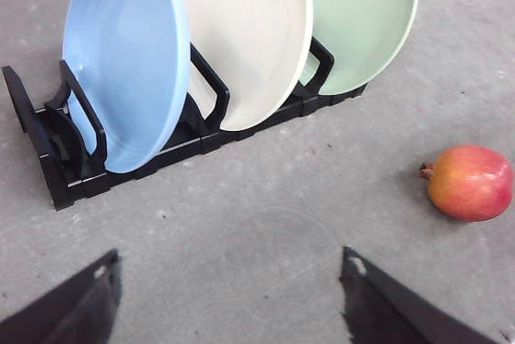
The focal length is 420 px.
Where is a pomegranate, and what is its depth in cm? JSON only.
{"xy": [471, 175], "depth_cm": 41.5}
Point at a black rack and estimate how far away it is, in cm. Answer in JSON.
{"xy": [76, 174], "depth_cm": 39.7}
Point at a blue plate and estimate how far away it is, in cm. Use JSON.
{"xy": [126, 34], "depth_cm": 39.9}
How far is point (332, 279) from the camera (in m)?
0.393
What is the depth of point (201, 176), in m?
0.446
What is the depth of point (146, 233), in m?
0.396
